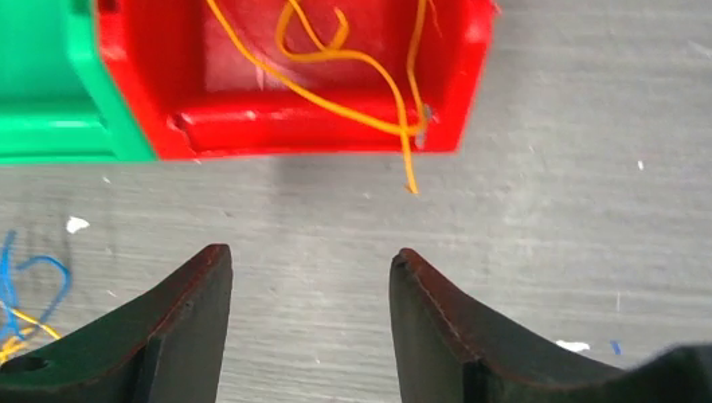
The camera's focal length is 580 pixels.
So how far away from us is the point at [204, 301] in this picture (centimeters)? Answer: 11.2 centimeters
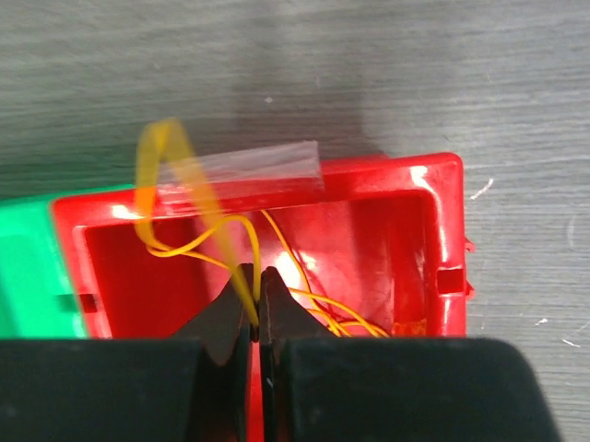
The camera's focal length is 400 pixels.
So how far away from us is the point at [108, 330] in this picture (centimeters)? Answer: 12.6 centimeters
